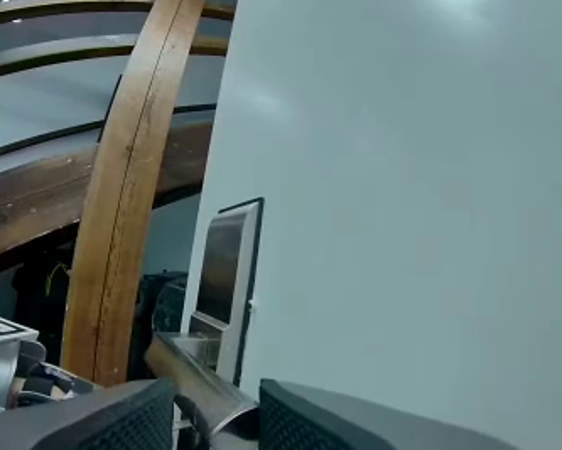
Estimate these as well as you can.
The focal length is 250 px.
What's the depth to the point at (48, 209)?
48.2 cm.
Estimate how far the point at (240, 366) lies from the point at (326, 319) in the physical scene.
8.6 cm.
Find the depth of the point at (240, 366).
18.2 cm.
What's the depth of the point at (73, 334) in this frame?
38.3 cm.
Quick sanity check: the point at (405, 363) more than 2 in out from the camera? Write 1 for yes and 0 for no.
1
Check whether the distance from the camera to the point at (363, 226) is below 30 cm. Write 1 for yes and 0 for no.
1
